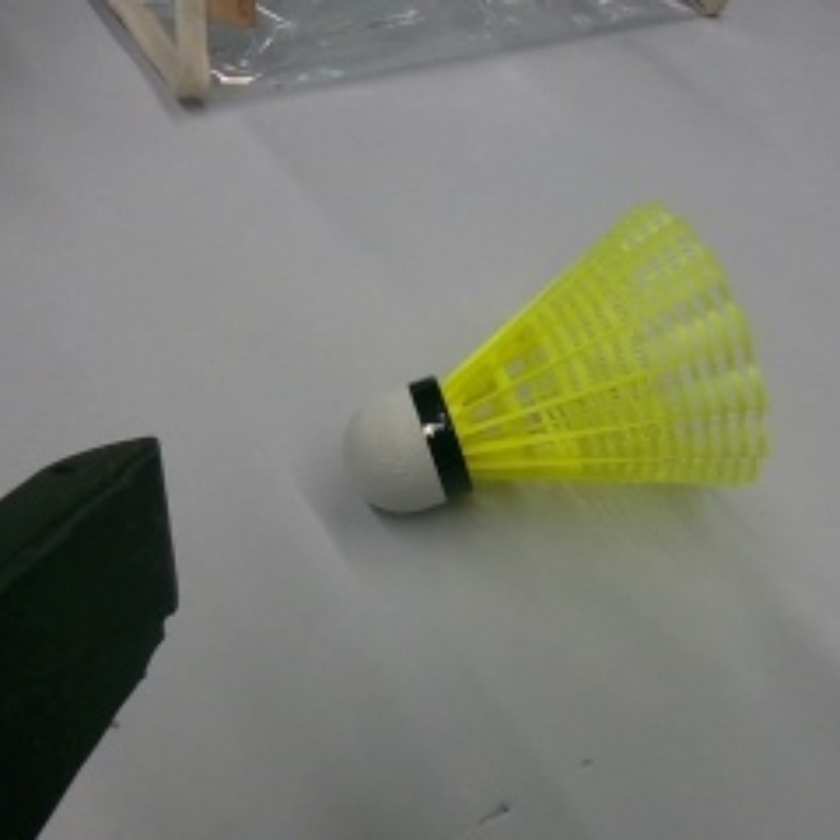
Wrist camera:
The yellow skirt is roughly 0.053 m across.
